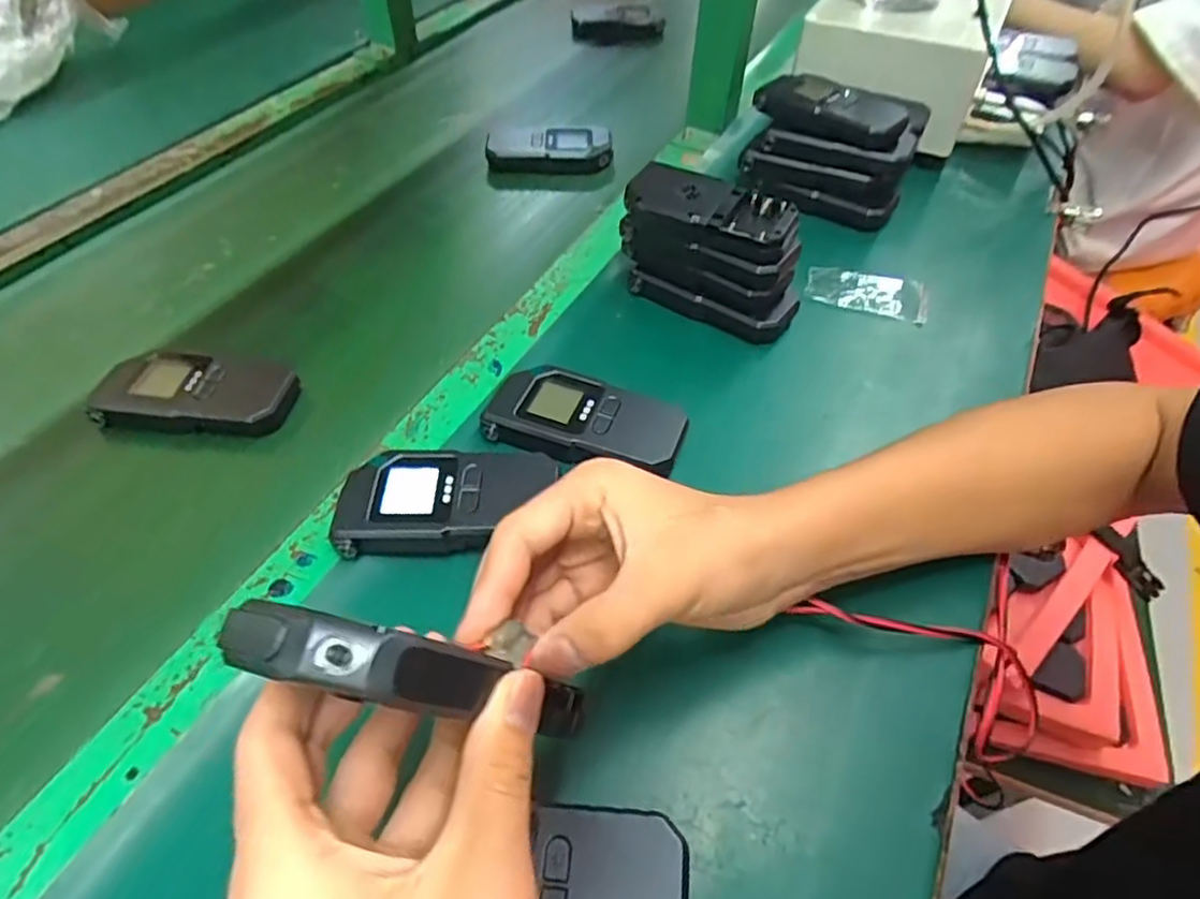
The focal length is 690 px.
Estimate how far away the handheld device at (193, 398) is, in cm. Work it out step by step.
Opposite edges: (97, 384), (294, 403)
Real size ≈ 12.7 cm
Size in pixels = sqrt((294 - 97)^2 + (403 - 384)^2) = 198 px
Depth = focal length * real size / size in pixels = 690 * 12.7 / 198 = 44.3 cm
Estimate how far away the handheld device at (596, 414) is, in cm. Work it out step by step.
Opposite edges: (492, 396), (679, 450)
Real size ≈ 12.0 cm
Size in pixels = sqrt((679 - 492)^2 + (450 - 396)^2) = 195 px
Depth = focal length * real size / size in pixels = 690 * 12.0 / 195 = 42.5 cm
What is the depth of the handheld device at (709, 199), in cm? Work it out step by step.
Opposite edges: (629, 181), (789, 227)
Real size ≈ 11.2 cm
Size in pixels = sqrt((789 - 629)^2 + (227 - 181)^2) = 166 px
Depth = focal length * real size / size in pixels = 690 * 11.2 / 166 = 46.6 cm
